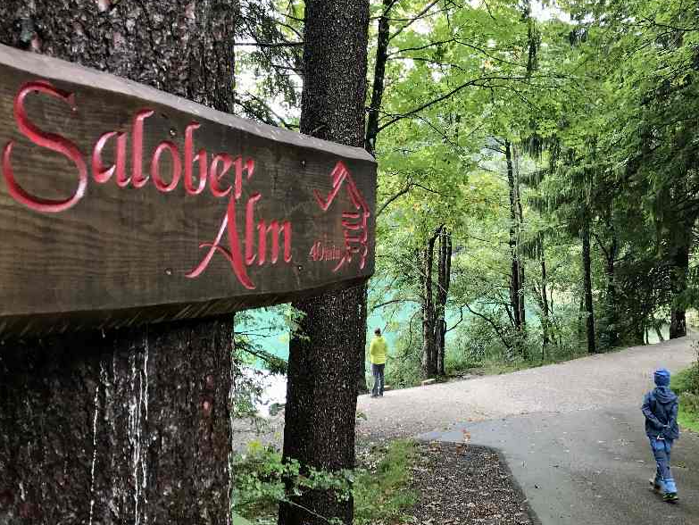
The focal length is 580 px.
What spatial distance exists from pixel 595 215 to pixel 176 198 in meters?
12.7

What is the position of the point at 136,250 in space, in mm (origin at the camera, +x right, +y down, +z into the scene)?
(-382, -22, 1039)

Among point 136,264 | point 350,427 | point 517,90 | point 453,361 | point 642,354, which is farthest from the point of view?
point 453,361

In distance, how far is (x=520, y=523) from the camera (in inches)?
247

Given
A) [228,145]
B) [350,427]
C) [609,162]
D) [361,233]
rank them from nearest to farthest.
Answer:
[228,145]
[361,233]
[350,427]
[609,162]

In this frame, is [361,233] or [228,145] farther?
[361,233]

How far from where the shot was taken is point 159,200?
108 centimetres

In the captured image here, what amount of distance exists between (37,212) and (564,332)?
75.4 feet

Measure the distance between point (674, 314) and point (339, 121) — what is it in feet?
65.1

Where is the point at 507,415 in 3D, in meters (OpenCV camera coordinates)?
(3.11, 3.01, 11.63)

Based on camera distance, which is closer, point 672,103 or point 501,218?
point 672,103

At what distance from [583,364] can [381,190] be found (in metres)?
8.96

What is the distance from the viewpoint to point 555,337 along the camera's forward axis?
22.0 meters

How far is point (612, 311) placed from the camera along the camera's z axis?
61.0ft

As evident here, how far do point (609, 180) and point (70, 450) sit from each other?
1217 cm

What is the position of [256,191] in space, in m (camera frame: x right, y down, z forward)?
(-0.22, -0.17, 1.35)

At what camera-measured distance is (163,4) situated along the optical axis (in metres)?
1.19

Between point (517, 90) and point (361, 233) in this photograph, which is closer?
point (361, 233)

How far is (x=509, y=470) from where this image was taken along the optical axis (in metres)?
8.00

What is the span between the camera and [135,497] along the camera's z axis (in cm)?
115

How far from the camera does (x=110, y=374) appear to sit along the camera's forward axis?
1110 mm

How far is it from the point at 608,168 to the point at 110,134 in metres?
12.0

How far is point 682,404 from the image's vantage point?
12119mm
